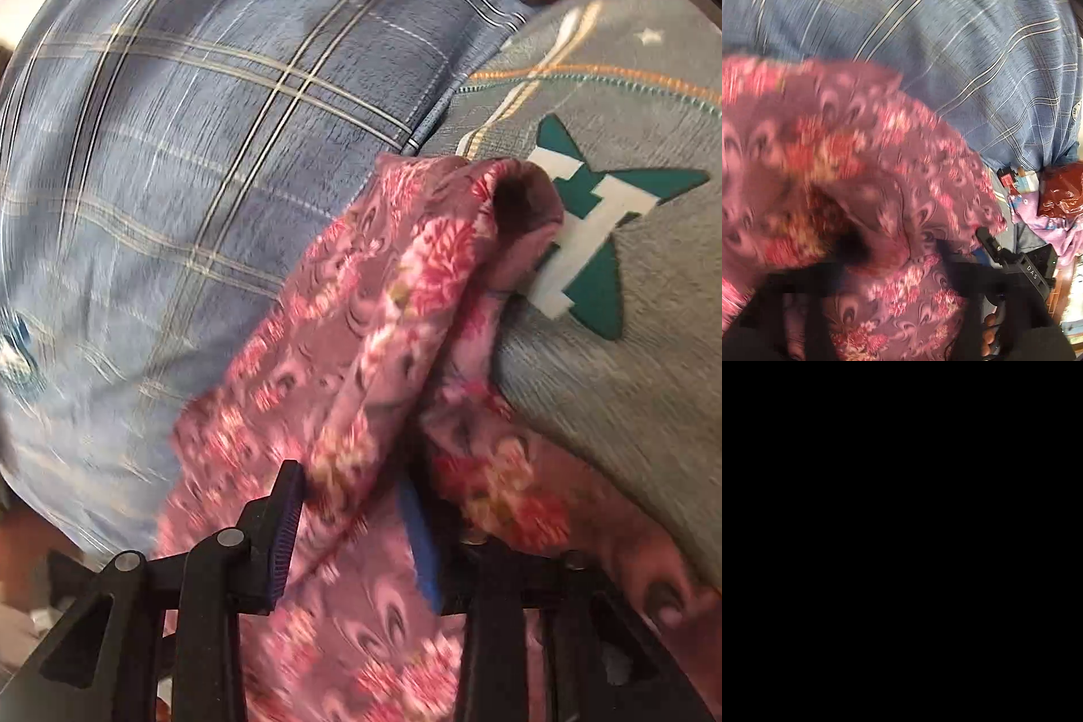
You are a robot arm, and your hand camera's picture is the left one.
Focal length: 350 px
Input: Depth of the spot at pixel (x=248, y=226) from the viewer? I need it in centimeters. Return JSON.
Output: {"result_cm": 24.5}
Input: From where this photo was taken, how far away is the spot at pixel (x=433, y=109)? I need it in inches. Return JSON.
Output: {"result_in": 8.1}
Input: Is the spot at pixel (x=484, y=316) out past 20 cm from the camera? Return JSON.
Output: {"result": false}
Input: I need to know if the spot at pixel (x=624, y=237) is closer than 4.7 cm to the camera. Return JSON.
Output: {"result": false}
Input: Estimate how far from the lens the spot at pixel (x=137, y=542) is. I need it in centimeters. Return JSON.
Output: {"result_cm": 46.5}
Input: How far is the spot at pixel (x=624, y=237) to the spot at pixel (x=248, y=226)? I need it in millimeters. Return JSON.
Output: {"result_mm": 242}
